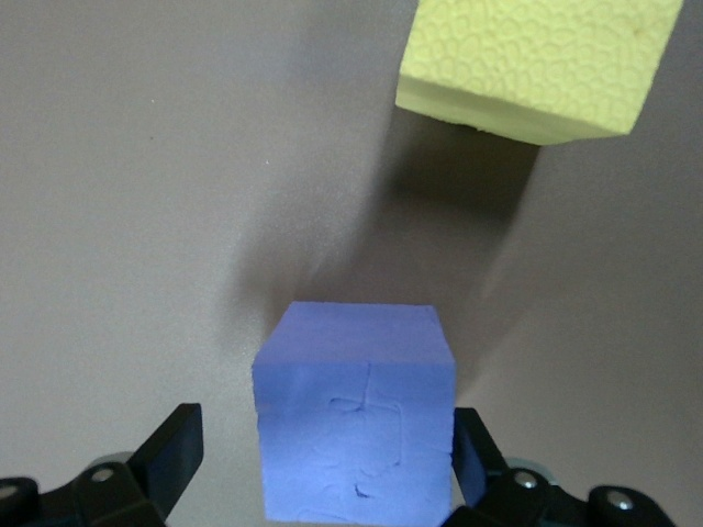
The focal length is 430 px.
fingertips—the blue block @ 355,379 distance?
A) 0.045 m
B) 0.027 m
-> A
